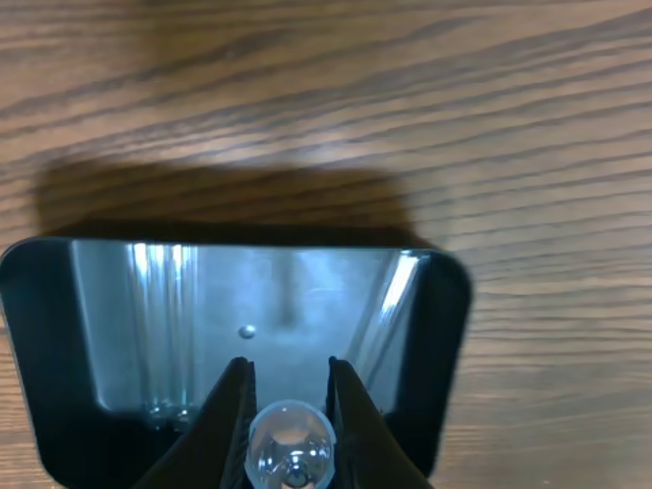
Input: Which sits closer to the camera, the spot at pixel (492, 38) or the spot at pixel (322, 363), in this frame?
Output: the spot at pixel (492, 38)
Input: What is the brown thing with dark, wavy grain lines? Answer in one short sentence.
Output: It is a wooden surface, probably a tabletop.
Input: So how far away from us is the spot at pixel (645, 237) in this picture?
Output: 22.8 cm
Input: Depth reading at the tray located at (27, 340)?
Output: 17.9 cm
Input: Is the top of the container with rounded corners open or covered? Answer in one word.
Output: Open
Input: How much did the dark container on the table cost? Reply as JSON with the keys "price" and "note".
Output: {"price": null, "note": "The photo doesn't show what the container cost."}
